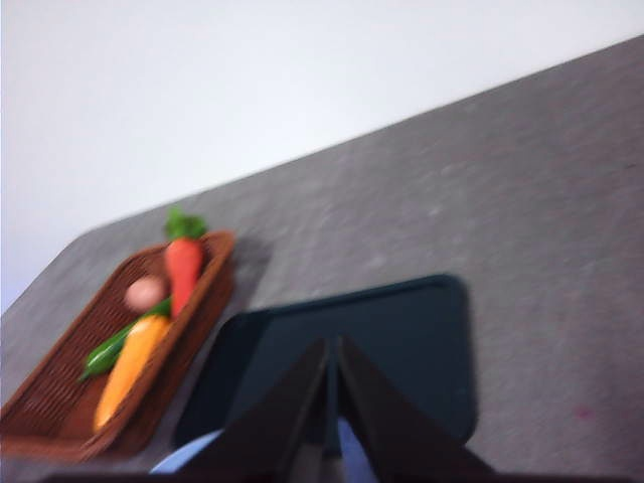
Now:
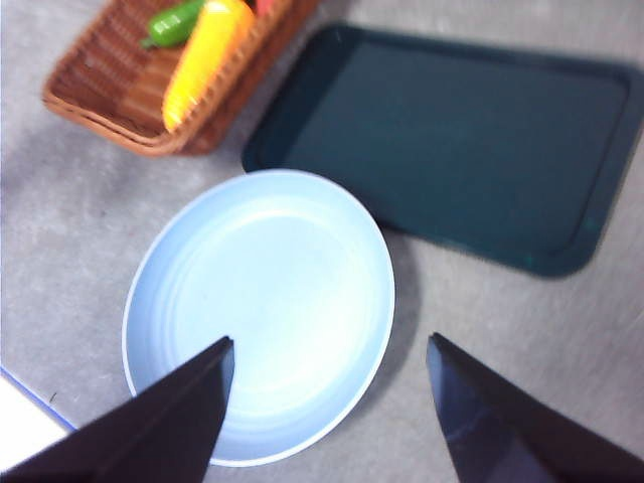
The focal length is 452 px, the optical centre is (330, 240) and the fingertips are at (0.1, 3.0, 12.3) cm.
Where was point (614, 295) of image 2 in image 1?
[506, 443]
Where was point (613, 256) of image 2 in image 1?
[491, 411]
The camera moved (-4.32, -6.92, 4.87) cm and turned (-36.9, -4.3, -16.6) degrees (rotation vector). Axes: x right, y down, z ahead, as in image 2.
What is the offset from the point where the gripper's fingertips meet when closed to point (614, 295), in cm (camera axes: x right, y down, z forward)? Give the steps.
In image 1: (506, 443)
Lens distortion: small
With the camera's turn undone = (506, 443) rotated by (36.9, 4.3, 16.6) degrees = (507, 187)
Disparity in y = 187 - 295 = -108 px
Pixels from centre = 187 - 240 = -53 px
Depth = (focal length * move down - pixels from centre * move ahead) / disparity = (452 * (-6.92) - (-53) * 4.87) / (-108) = (-3127.84 - (-258.11)) / (-108) = -2869.73 / (-108) = 26.6 cm
Right of the camera = (x - centre x) * depth / focal length = (614 - 330) * 26.6 / 452 = 16.7 cm
Down from the camera = (y - centre y) * depth / focal length = (295 - 240) * 26.6 / 452 = 3.2 cm
Offset = (right, down, depth) - fingertips = (16.7, 3.2, 26.6) - (0.1, 3.0, 12.3) = (16.6, 0.2, 14.3) cm
Between the fingers? no
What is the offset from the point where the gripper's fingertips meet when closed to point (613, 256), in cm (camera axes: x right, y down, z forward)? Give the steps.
In image 1: (491, 411)
Lens distortion: small
With the camera's turn undone = (491, 411) rotated by (36.9, 4.3, 16.6) degrees = (508, 157)
Disparity in x = 508 - 613 = -105 px
Pixels from centre = 508 - 330 = 178 px
Depth = (focal length * move right - pixels from centre * move ahead) / disparity = (452 * (-4.32) - 178 * 4.87) / (-105) = (-1952.64 - 866.86) / (-105) = -2819.5 / (-105) = 26.9 cm
Right of the camera ≈ 16.7 cm
Down from the camera ≈ 0.9 cm
Offset = (right, down, depth) - fingertips = (16.7, 0.9, 26.9) - (0.1, 3.0, 12.3) = (16.6, -2.1, 14.6) cm
Between the fingers? no
